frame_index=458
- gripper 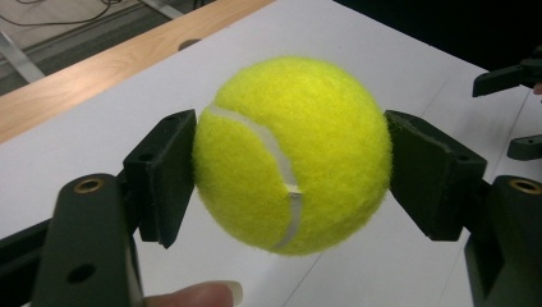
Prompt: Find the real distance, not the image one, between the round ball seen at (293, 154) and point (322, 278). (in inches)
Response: about 7.6 inches

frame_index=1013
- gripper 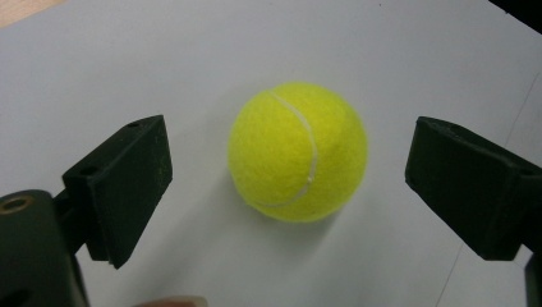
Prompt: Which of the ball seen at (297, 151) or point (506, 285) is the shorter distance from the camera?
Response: the ball seen at (297, 151)

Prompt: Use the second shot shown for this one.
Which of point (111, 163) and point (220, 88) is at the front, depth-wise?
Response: point (111, 163)

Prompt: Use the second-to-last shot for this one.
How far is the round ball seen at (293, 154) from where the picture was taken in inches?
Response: about 2.5 inches

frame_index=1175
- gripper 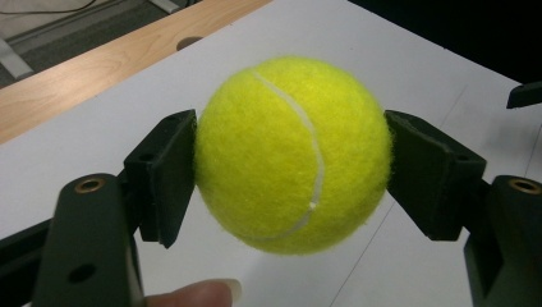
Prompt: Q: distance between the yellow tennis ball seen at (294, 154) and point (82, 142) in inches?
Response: about 10.5 inches

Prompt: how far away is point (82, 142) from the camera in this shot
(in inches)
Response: about 10.1 inches

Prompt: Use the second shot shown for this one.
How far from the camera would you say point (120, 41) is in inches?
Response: about 7.2 inches

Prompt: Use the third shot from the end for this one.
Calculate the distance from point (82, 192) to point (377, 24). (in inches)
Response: about 19.9 inches

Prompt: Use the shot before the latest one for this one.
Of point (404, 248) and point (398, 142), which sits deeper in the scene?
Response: point (398, 142)

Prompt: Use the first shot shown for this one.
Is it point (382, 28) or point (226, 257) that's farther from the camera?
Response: point (382, 28)

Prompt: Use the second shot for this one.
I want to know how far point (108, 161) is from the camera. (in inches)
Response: about 2.7 inches

